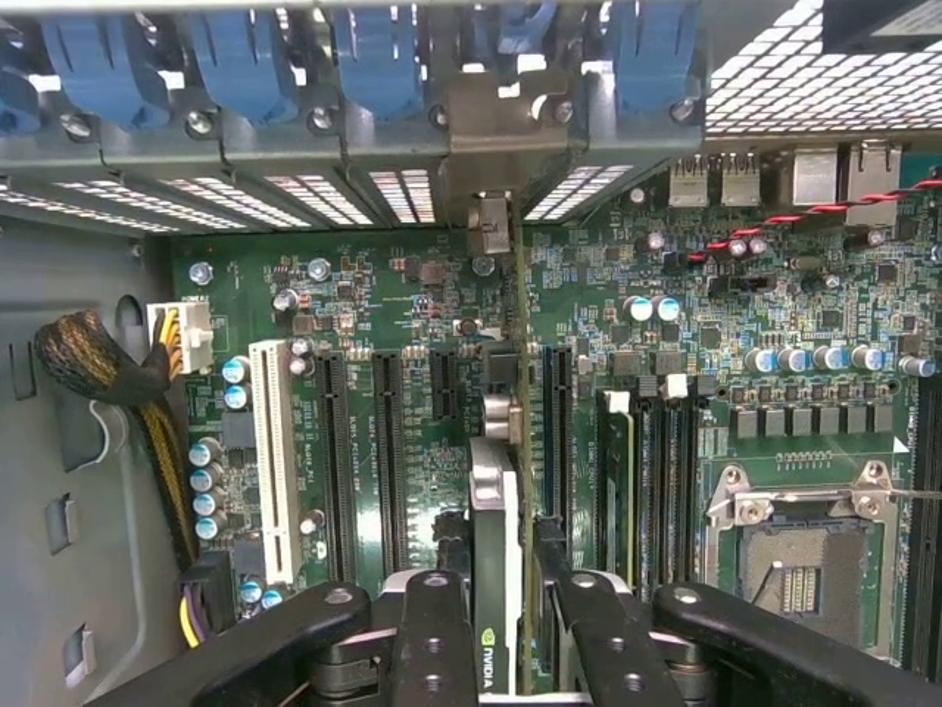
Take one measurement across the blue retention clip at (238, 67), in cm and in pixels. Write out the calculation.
Physical size ≈ 1.2 cm
Opposite edges: (203, 78), (284, 55)
Size in the image = √((284 − 203)² + (78 − 55)²) = 84 px
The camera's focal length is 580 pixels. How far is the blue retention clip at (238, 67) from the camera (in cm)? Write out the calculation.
Depth = focal length × physical size / size in the image = 580 × 1.2 / 84 = 8.3 cm
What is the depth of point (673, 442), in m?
0.215
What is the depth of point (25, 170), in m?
0.098
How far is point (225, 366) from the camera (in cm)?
20.2
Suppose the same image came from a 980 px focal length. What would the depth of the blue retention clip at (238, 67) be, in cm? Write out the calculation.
Depth = focal length × physical size / size in the image = 980 × 1.2 / 84 = 14.0 cm
